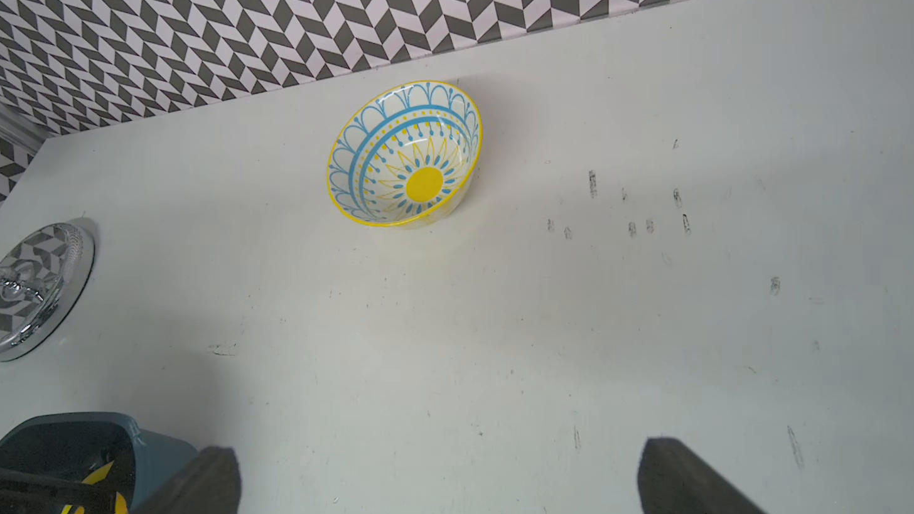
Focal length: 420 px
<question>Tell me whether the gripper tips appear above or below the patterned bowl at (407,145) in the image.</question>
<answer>below</answer>
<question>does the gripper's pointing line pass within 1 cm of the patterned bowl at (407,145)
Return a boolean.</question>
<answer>false</answer>
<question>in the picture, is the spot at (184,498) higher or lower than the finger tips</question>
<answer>lower</answer>
